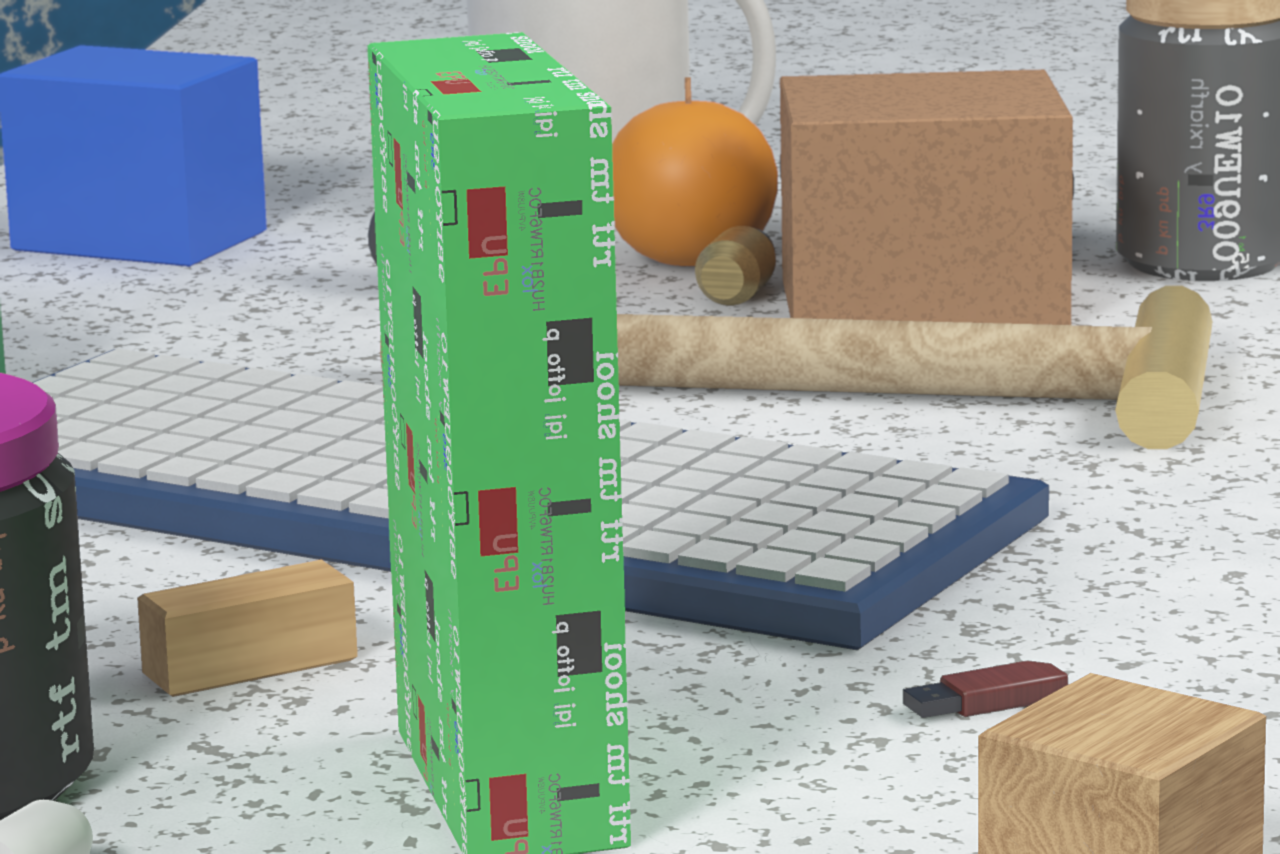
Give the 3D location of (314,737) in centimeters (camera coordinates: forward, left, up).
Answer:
(101.8, 8.7, -8.3)

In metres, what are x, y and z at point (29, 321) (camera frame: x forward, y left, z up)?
(1.434, 0.229, 0.040)

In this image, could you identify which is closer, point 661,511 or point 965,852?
point 965,852

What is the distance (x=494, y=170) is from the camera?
88.4cm

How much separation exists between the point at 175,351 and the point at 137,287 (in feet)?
0.319

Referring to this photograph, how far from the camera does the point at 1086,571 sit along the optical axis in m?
1.131

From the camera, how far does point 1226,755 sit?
875mm

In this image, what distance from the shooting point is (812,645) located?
1.076 m

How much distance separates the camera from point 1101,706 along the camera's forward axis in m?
0.893

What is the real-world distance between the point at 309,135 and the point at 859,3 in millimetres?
394

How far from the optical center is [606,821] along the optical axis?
3.074ft

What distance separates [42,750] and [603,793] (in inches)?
5.69

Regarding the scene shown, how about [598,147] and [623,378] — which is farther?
[623,378]

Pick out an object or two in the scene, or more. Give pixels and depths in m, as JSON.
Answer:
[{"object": "plug", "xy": [986, 689], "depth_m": 1.020}, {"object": "block", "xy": [247, 627], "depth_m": 1.054}]

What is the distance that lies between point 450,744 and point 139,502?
27.4 cm

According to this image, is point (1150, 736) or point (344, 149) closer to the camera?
point (1150, 736)

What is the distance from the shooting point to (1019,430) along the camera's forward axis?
4.165ft

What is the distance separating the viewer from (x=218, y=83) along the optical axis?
4.958 ft
